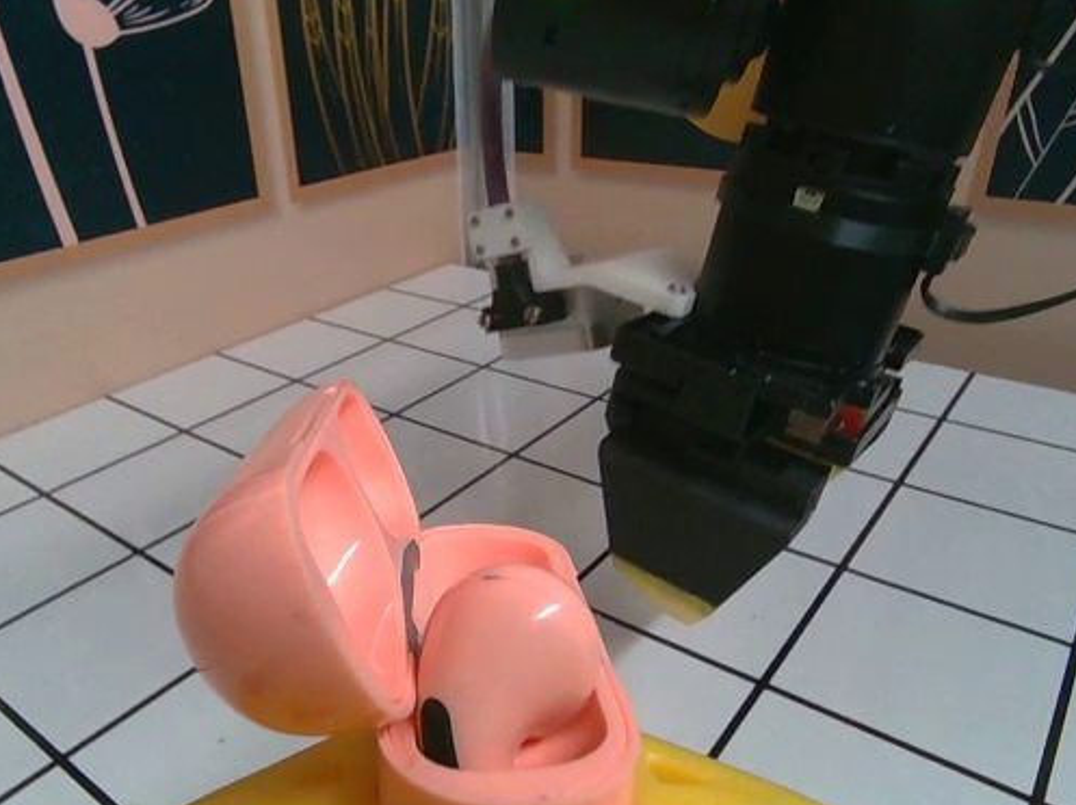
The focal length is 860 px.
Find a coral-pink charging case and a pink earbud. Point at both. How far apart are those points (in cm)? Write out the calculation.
Coral-pink charging case: at (291, 568), depth ~ 5.7 cm
Pink earbud: at (512, 639), depth ~ 6.6 cm
Gap in the image plane ~ 1.6 cm
Depth gap = 6.6 - 5.7 = 0.9 cm
Distance = sqrt(gap in the image plane**2 + depth gap**2) = sqrt(1.6**2 + 0.9**2) = 1.8 cm
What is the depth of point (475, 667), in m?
0.066
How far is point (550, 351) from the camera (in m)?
0.287
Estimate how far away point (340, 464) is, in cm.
8.2
